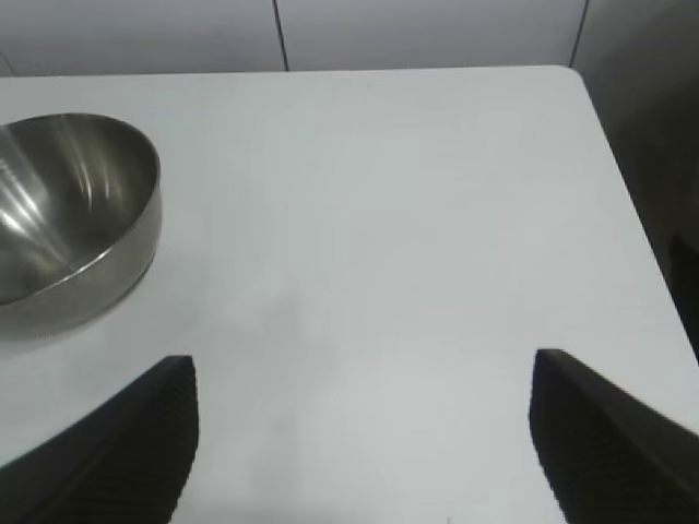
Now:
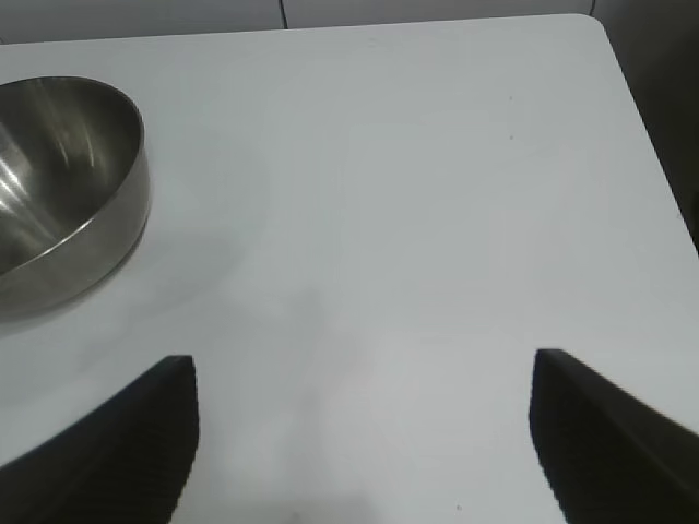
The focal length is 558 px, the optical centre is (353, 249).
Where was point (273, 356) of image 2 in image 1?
[273, 378]
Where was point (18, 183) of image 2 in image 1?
[35, 210]
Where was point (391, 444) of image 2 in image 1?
[381, 462]
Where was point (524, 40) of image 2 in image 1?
[510, 91]
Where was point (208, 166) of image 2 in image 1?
[214, 198]
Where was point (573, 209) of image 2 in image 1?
[552, 248]
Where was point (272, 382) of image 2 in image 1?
[272, 402]
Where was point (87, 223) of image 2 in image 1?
[108, 251]
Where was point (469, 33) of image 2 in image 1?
[459, 82]
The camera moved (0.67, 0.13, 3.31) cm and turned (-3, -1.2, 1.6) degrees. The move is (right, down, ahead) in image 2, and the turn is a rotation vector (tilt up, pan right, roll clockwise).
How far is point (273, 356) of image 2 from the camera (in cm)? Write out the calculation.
Same point in image 1: (273, 378)
Lens distortion: small
Without the rotation = (273, 378) rotated by (3, 1.2, -1.6) degrees = (289, 349)
Parallax in x = 289 - 273 = 16 px
Pixels from centre = 289 - 353 = -64 px
Depth = (focal length * move right - pixels from centre * move ahead) / parallax = (558 * 0.67 - (-64) * 3.31) / 16 = (373.86 - (-211.84)) / 16 = 585.7 / 16 = 36.6 cm
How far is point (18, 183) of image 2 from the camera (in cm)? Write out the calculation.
Same point in image 1: (35, 210)
Lens distortion: small
Without the rotation = (35, 210) rotated by (3, 1.2, -1.6) degrees = (48, 190)
Parallax in x = 48 - 18 = 30 px
Pixels from centre = 48 - 353 = -305 px
Depth = (focal length * move right - pixels from centre * move ahead) / parallax = (558 * 0.67 - (-305) * 3.31) / 30 = (373.86 - (-1009.55)) / 30 = 1383.41 / 30 = 46.1 cm
